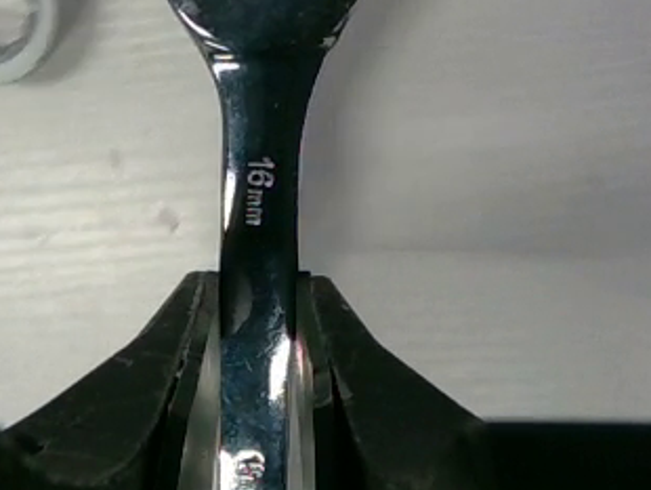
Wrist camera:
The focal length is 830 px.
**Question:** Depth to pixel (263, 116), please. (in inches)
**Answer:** 5.0

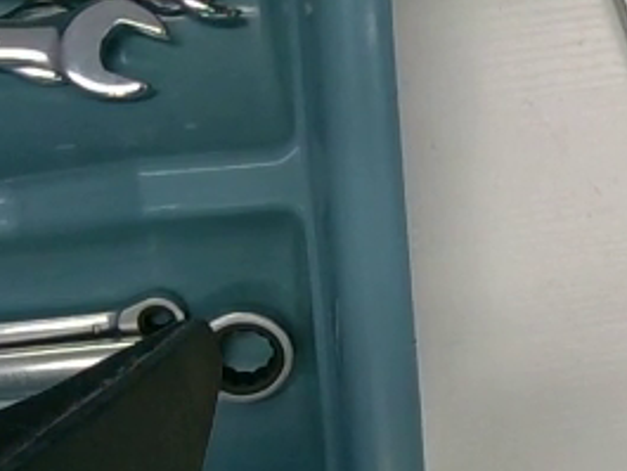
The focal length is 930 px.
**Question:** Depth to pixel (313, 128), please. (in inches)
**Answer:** 10.9

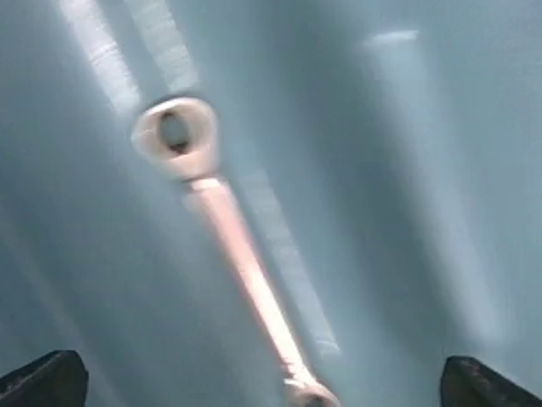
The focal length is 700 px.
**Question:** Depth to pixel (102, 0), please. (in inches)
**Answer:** 8.8

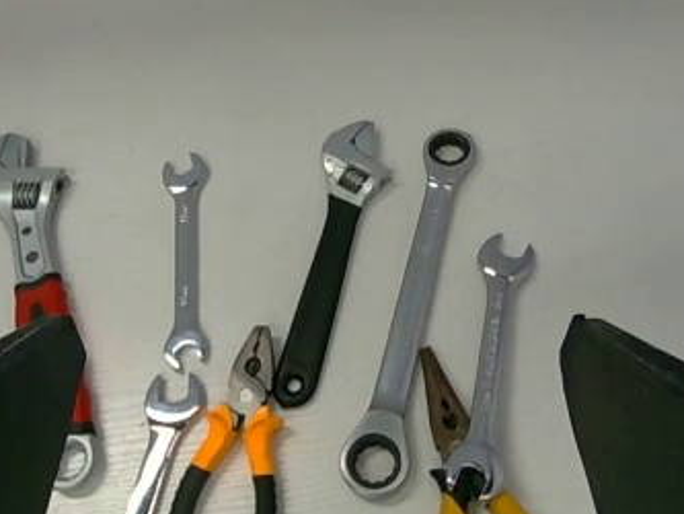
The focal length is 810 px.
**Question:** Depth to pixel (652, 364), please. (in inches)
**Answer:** 4.5

